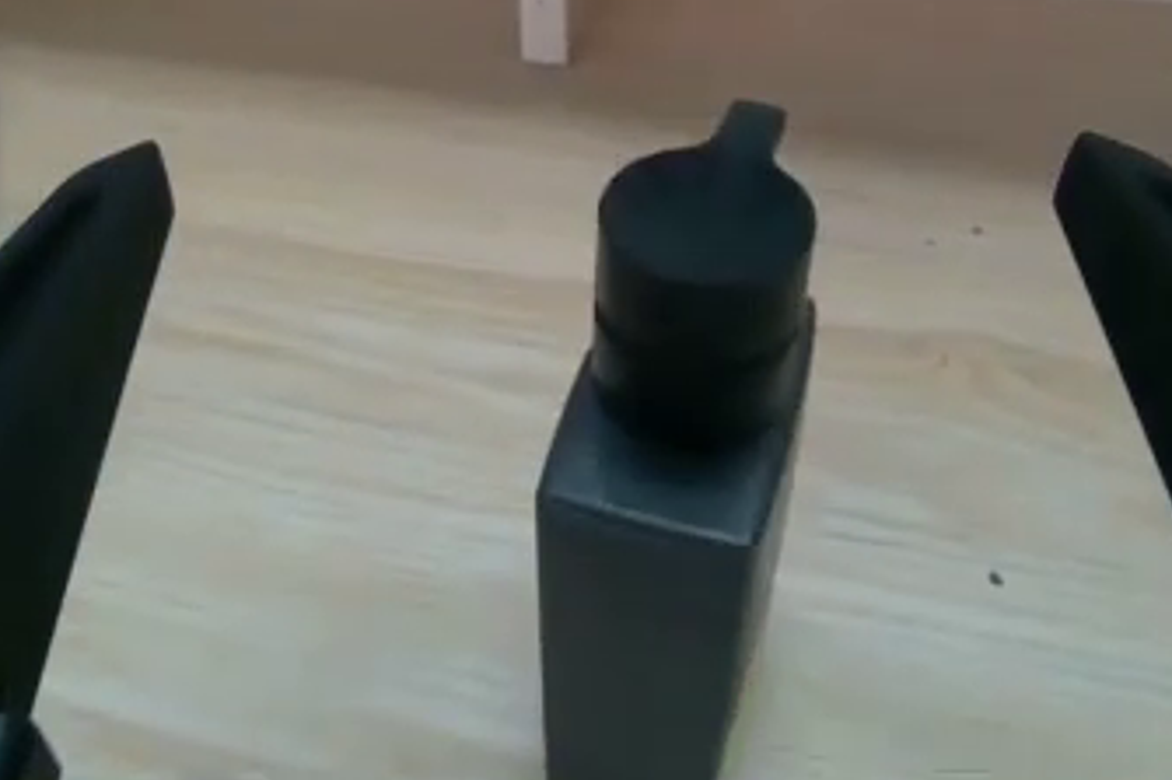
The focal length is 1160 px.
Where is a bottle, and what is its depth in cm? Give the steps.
Position in the image: (662, 498)
Endpoints: (556, 431), (793, 477)
Size in pixels = sqrt((793 - 556)^2 + (477 - 431)^2) = 241 px
Real size: about 3.6 cm
Distance from the camera = focal length * real size / size in pixels = 1160 * 3.6 / 241 = 17.3 cm
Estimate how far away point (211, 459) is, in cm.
31.0
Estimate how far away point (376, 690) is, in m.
0.26
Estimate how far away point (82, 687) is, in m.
0.26
